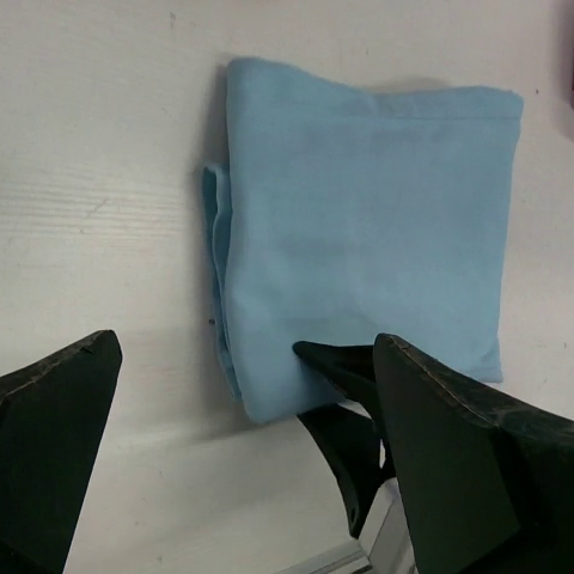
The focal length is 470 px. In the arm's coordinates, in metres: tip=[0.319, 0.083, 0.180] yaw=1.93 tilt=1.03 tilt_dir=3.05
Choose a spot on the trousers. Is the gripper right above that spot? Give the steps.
Trousers: at (366, 215)
Going straight down, the gripper lands at: (95, 317)
Offset right in the image ≈ 0.196 m
Offset up in the image ≈ 0.076 m
Image right, in the arm's axes = (cos(yaw), sin(yaw)) = (cos(1.93), sin(1.93)) = (-0.352, 0.936)
Image up, in the arm's axes = (-sin(yaw), cos(yaw)) = (-0.936, -0.352)
Move = offset right × image right + offset up × image up = 0.196 × (-0.352, 0.936) + 0.076 × (-0.936, -0.352) = (-0.140, 0.157) m
New position = tip + move = (0.319, 0.083) + (-0.140, 0.157) = (0.179, 0.240) m
Distance to move = √((-0.140)² + 0.157²) = 0.210 m
Lined up (within 0.02 m)? 0.210 ≥ 0.02, so no
